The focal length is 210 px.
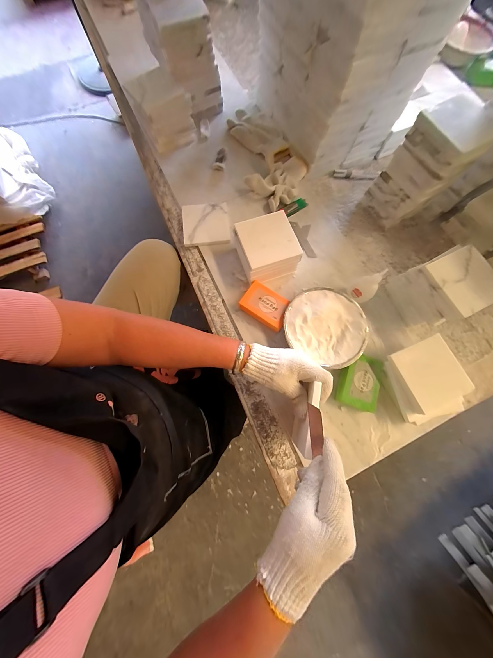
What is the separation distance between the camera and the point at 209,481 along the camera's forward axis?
1084mm

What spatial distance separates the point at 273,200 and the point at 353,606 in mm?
1794

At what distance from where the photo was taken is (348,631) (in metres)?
0.993

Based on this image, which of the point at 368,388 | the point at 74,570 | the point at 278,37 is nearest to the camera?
the point at 74,570

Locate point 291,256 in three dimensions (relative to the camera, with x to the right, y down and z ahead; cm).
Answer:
(8.2, -13.1, 38.4)

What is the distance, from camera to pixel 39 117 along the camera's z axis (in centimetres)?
152.6

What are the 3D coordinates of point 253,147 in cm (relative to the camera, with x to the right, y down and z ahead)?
(1.8, -46.2, 54.0)

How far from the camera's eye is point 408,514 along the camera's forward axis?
3.459 feet

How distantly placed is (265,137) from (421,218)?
431 mm

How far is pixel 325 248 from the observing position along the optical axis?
18.56 inches

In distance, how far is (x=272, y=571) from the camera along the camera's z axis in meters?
0.212

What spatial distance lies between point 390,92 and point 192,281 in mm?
534

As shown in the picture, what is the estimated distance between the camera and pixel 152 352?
0.296m

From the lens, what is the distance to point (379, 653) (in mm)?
902

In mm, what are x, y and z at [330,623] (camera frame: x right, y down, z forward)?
(418, 1463, 1052)

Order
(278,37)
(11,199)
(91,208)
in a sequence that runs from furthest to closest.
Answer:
(91,208)
(11,199)
(278,37)

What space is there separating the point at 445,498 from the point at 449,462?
7.04 inches

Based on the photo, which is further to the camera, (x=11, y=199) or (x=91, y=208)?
(x=91, y=208)

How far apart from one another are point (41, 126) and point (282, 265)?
234.0 cm

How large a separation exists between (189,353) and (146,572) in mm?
1364

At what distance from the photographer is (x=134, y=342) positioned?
29.0cm

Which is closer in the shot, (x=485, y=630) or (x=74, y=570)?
(x=74, y=570)

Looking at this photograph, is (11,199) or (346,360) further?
(11,199)
